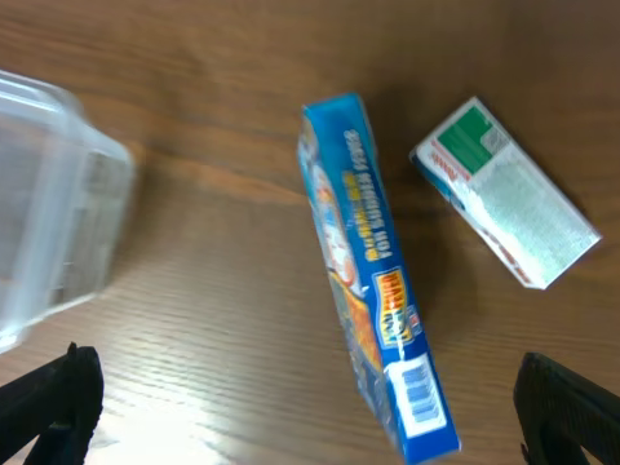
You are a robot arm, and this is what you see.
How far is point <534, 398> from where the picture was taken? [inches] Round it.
Roughly 3 in from the viewpoint.
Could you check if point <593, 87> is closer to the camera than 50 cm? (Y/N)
Y
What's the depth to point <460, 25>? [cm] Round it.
29 cm, roughly.
